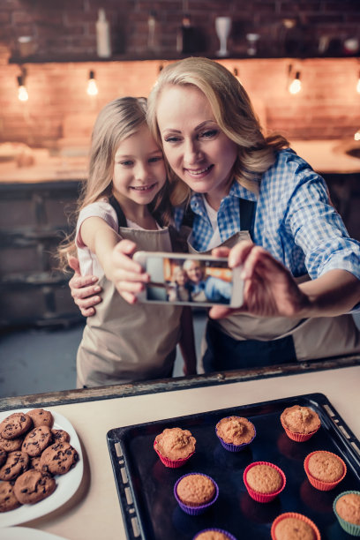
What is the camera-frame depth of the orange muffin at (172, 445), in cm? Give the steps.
Edges: (153, 447), (195, 447)
Physical span parallel to the image plane ≈ 8.5 cm
Span in pixels = 195 - 153 = 42 px
Focal length ≈ 420 px
Depth = focal length * physical span / span in pixels = 420 * 8.5 / 42 = 85.0 cm
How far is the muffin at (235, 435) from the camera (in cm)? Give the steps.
Edges: (215, 433), (256, 433)
Physical span parallel to the image plane ≈ 8.6 cm
Span in pixels = 256 - 215 = 41 px
Depth = focal length * physical span / span in pixels = 420 * 8.6 / 41 = 88.1 cm
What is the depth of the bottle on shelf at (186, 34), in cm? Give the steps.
Edges: (185, 14), (185, 54)
Physical span parallel to the image plane ≈ 26.7 cm
Span in pixels = 54 - 14 = 40 px
Depth = focal length * physical span / span in pixels = 420 * 26.7 / 40 = 280.4 cm
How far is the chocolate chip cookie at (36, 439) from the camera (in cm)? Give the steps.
Edges: (48, 427), (24, 452)
Physical span parallel to the image plane ≈ 7.3 cm
Span in pixels = sqrt((48 - 24)^2 + (452 - 427)^2) = 35 px
Depth = focal length * physical span / span in pixels = 420 * 7.3 / 35 = 87.6 cm
